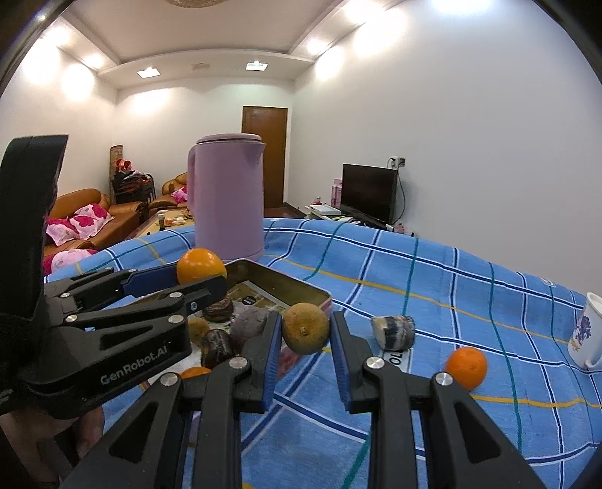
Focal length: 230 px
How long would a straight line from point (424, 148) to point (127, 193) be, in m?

roughly 4.182 m

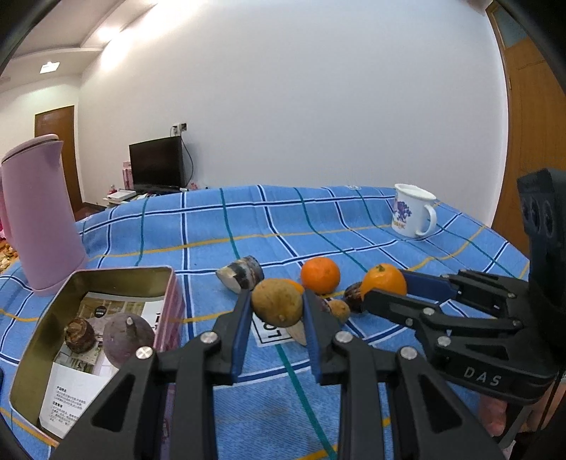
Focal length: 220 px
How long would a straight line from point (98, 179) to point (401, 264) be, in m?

roughly 3.699 m

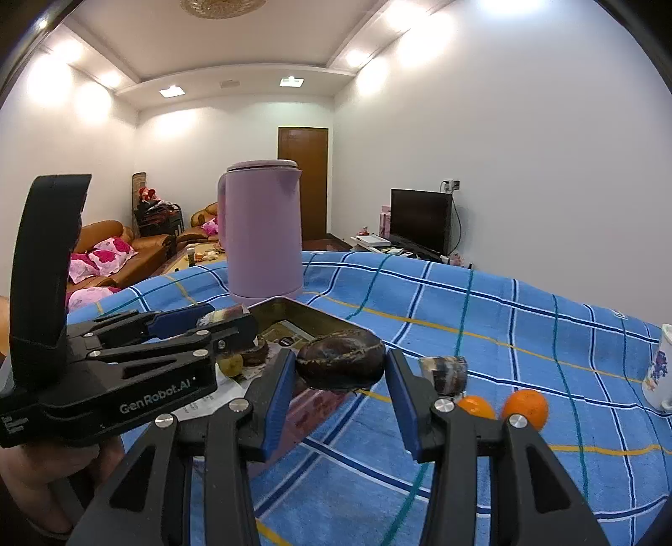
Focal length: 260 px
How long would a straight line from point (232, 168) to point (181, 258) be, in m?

roughly 1.905 m

